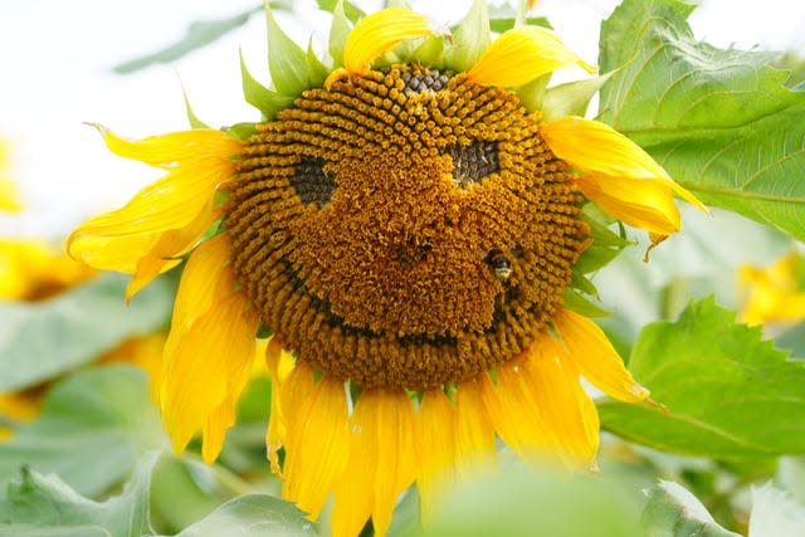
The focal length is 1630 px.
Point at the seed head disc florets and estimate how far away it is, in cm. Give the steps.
Pixel: (404, 226)
Edges: (228, 216), (582, 239)
Size in pixels = sqrt((582 - 228)**2 + (239 - 216)**2) = 355 px
Real size ~ 14.9 cm
Distance = focal length * real size / size in pixels = 1630 * 14.9 / 355 = 68.4 cm
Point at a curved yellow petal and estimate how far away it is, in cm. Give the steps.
Pixel: (205, 350)
Edges: (205, 455), (218, 237)
Size in pixels = sqrt((218 - 205)**2 + (455 - 237)**2) = 218 px
Real size ~ 9.8 cm
Distance = focal length * real size / size in pixels = 1630 * 9.8 / 218 = 73.3 cm
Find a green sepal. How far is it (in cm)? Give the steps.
Pixel: (262, 94)
Edges: (240, 73), (278, 111)
Size in pixels = sqrt((278 - 240)**2 + (111 - 73)**2) = 54 px
Real size ~ 2.3 cm
Distance = focal length * real size / size in pixels = 1630 * 2.3 / 54 = 69.4 cm
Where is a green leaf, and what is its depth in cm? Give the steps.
Pixel: (189, 42)
Edges: (118, 73), (279, 6)
Size in pixels = sqrt((279 - 118)**2 + (73 - 6)**2) = 174 px
Real size ~ 9.1 cm
Distance = focal length * real size / size in pixels = 1630 * 9.1 / 174 = 85.2 cm
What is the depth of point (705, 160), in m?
0.73
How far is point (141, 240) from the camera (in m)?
0.72
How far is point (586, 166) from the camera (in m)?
0.68
